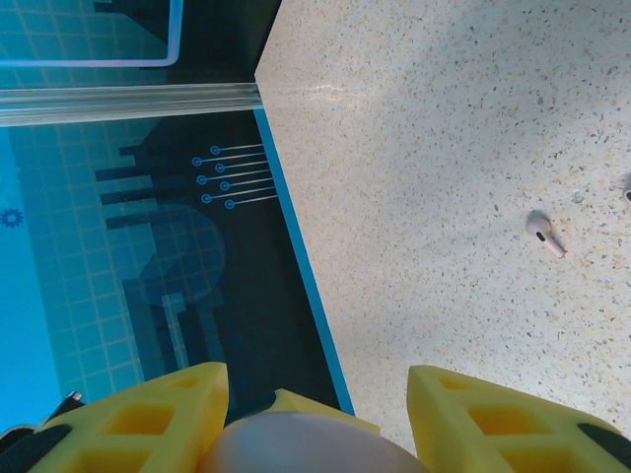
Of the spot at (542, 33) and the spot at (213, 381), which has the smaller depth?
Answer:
The spot at (213, 381)
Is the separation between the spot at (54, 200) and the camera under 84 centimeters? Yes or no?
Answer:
Yes
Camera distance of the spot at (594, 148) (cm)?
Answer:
24.0 centimeters
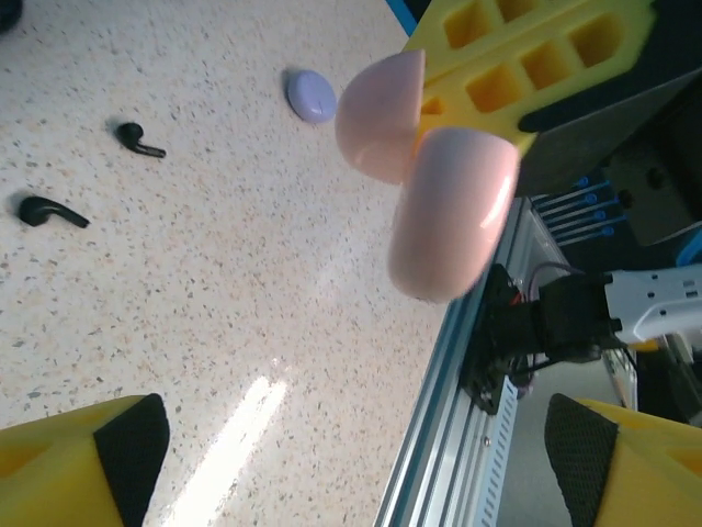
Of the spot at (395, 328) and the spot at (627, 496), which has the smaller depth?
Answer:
The spot at (627, 496)
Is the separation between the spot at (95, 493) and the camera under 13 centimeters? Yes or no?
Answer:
Yes
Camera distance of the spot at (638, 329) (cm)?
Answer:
39.7 centimeters
